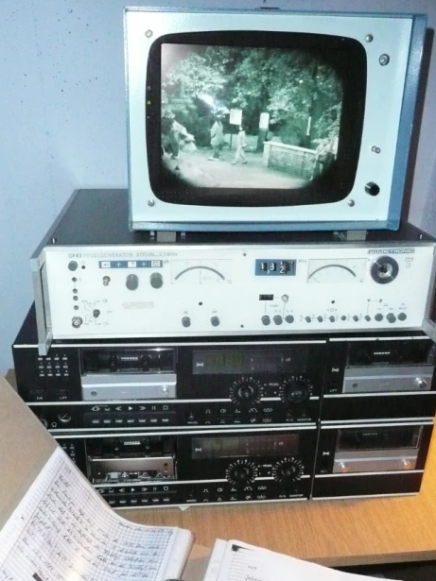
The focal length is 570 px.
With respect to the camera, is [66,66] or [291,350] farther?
[66,66]

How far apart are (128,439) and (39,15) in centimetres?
86

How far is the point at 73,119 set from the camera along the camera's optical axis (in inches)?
48.8

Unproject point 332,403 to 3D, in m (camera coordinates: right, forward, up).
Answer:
(0.20, 1.00, -0.20)

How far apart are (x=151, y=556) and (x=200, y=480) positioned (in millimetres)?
198

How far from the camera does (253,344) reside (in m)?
0.94

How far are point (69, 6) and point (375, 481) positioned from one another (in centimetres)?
112

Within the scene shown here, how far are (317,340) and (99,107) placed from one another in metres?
0.70

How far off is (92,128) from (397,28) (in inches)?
26.4

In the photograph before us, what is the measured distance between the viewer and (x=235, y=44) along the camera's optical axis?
0.84 metres

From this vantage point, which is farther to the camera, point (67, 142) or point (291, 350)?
point (67, 142)

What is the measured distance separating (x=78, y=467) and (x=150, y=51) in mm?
704

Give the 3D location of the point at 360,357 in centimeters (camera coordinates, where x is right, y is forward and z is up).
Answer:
(25, 98, -12)

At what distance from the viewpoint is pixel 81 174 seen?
50.7 inches

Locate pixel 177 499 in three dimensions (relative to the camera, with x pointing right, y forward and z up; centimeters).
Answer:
(-8, 104, -39)

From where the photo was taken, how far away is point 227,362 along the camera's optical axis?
96cm

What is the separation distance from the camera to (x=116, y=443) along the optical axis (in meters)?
1.01

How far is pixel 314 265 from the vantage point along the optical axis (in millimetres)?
919

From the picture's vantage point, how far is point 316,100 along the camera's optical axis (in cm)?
88

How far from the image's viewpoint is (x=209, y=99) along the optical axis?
0.86 metres

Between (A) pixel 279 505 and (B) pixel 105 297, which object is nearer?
(B) pixel 105 297
